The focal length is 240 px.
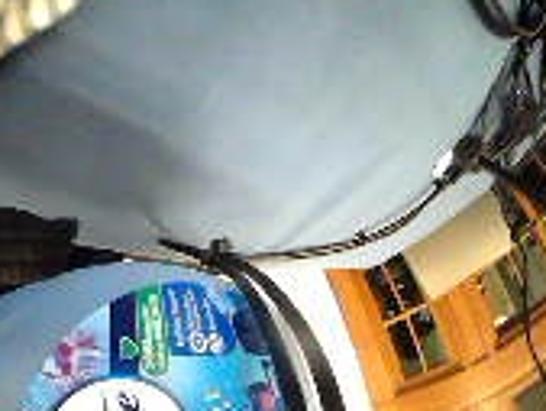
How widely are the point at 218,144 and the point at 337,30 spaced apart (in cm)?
7.7

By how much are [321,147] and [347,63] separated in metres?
0.05

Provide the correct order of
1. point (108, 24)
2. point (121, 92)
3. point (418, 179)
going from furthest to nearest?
point (418, 179), point (121, 92), point (108, 24)

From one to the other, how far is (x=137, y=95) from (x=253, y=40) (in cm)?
5.1

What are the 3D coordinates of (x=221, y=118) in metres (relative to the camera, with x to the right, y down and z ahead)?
(-0.022, -0.040, 0.108)

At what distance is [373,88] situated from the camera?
125 millimetres

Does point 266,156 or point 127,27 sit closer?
point 127,27

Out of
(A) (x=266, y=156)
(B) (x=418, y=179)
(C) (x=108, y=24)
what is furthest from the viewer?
(B) (x=418, y=179)

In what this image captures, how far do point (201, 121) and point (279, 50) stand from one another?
0.05 m

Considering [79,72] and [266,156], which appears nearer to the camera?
[79,72]

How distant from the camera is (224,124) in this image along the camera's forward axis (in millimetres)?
111

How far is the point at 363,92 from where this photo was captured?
125 mm

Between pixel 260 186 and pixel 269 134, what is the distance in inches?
1.43

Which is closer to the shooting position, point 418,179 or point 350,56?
point 350,56

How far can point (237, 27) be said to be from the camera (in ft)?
0.26

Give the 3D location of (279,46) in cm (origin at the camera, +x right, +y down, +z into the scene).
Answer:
(0.6, -6.5, 9.3)

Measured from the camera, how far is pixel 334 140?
0.471 feet

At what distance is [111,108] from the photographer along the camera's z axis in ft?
0.27

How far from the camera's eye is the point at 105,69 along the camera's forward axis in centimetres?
6.9

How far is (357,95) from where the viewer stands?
12.5 centimetres

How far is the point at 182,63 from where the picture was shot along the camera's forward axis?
82mm

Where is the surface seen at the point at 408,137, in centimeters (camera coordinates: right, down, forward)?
(9.7, -4.8, 16.5)

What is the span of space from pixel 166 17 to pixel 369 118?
11.7 cm
